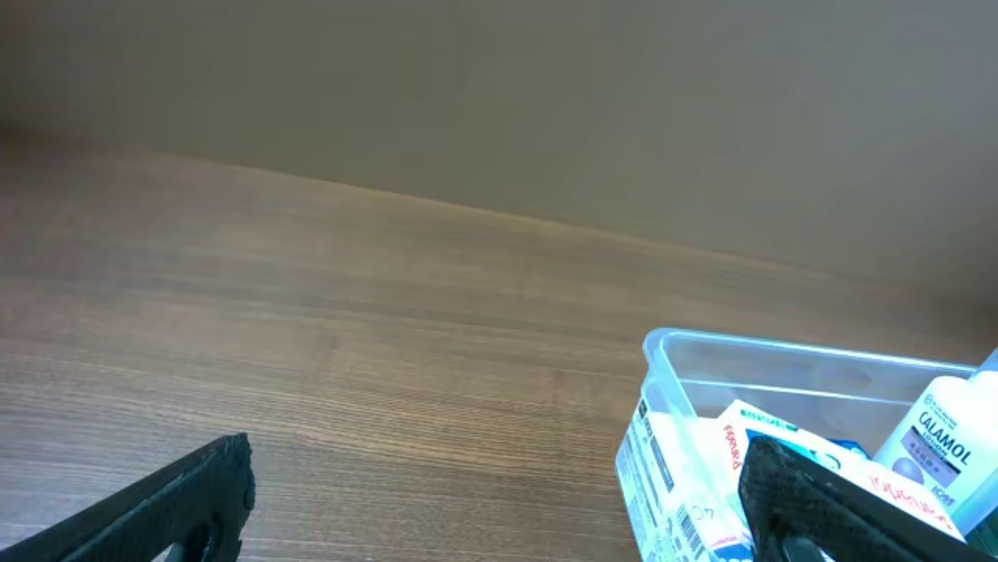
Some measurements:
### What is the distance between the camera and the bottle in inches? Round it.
11 inches.

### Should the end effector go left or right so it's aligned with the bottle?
Right.

